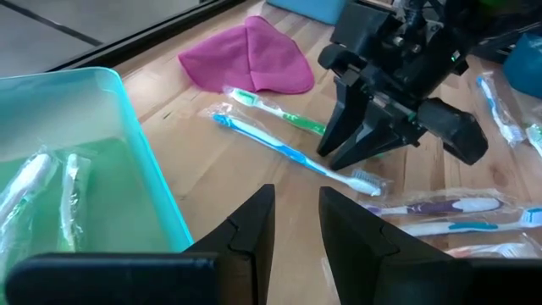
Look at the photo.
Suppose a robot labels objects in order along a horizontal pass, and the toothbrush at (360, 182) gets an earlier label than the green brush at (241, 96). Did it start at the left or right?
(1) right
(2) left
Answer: (1) right
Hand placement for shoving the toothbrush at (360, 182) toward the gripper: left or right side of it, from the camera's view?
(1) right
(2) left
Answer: (1) right
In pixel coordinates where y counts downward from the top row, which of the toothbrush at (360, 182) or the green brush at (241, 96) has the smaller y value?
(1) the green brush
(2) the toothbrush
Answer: (1) the green brush
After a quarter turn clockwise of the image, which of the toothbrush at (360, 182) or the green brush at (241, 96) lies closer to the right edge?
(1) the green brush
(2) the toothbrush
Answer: (1) the green brush
